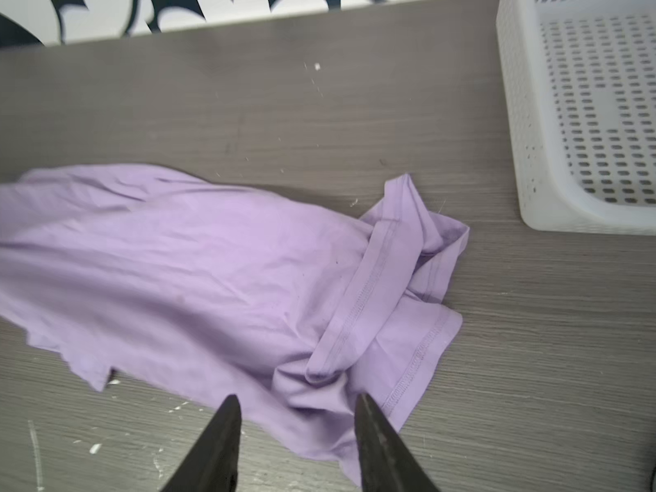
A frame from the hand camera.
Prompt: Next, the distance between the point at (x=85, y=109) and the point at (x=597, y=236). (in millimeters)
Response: 710 mm.

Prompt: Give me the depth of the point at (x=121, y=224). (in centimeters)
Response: 33.2 cm.

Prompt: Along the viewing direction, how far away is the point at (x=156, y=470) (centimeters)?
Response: 25.8 cm.

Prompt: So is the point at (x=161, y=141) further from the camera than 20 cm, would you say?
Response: Yes.

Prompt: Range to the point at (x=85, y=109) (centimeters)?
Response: 42.6 cm.

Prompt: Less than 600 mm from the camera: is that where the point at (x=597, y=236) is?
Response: Yes.

